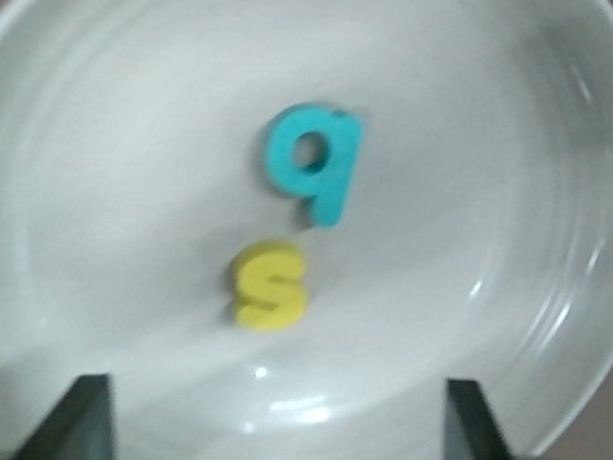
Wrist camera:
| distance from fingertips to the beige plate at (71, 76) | 0.094 m. |
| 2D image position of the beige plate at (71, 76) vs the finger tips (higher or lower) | Higher. |
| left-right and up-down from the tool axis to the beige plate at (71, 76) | Left by 0.052 m, then up by 0.077 m. |
